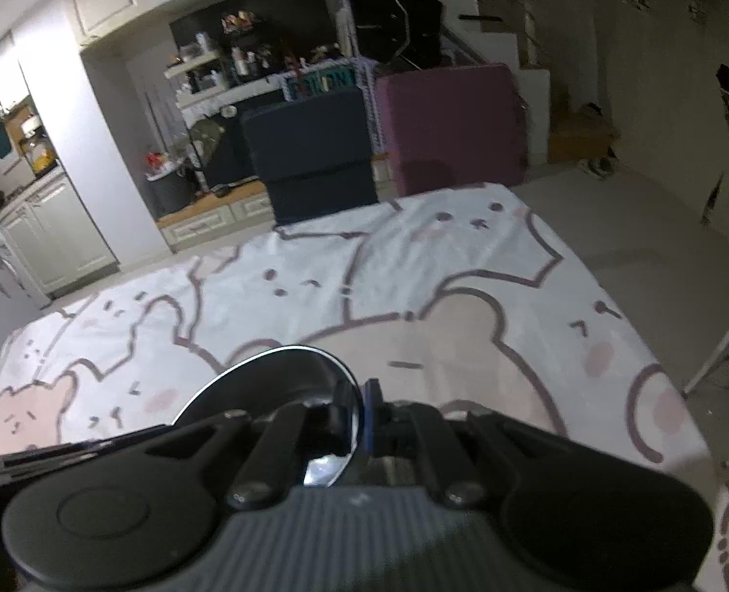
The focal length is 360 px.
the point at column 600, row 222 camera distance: 1.62m.
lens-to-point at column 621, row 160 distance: 2.11m.
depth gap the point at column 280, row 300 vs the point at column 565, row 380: 0.17m.
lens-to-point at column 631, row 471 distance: 0.05m.
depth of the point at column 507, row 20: 1.51m.
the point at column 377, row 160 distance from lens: 1.97m.
